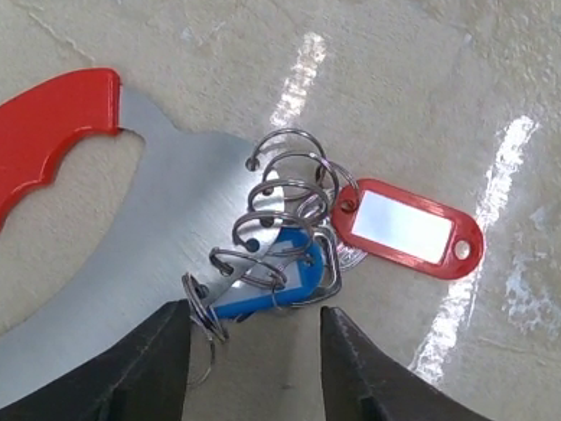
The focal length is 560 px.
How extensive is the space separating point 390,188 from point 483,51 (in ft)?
0.180

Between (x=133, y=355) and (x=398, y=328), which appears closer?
(x=133, y=355)

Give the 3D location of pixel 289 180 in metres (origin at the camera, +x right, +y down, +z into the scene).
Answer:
(0.003, -0.009, 0.172)

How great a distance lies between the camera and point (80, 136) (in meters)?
0.173

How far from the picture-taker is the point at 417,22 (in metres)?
0.181

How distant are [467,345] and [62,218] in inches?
5.20

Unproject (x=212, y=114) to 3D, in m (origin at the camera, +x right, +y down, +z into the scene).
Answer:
(-0.021, -0.030, 0.177)

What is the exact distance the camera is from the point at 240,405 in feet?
0.562

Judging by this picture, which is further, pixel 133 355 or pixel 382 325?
pixel 382 325

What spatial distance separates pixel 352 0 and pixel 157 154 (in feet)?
0.259

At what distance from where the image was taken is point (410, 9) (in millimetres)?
181

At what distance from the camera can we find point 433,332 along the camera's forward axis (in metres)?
0.175

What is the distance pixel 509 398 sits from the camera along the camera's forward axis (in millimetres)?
174

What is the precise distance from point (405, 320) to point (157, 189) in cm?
8.7

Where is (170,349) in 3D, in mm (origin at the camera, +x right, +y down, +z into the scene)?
(-24, 30, 121)

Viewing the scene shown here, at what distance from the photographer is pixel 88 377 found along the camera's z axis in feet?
0.305

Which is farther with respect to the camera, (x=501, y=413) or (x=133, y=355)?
(x=501, y=413)

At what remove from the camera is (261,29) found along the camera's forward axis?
17.9 centimetres

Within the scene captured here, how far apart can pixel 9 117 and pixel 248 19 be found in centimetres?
8.0

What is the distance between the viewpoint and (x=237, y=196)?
175 mm
